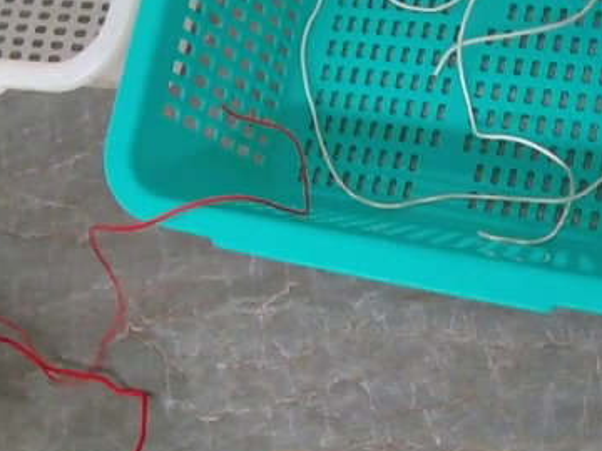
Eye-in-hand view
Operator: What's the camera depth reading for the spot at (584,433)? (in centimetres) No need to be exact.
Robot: roughly 30 centimeters
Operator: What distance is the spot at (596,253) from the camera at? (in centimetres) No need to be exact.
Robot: roughly 30 centimeters
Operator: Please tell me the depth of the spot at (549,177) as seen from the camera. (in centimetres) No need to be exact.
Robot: roughly 33 centimeters
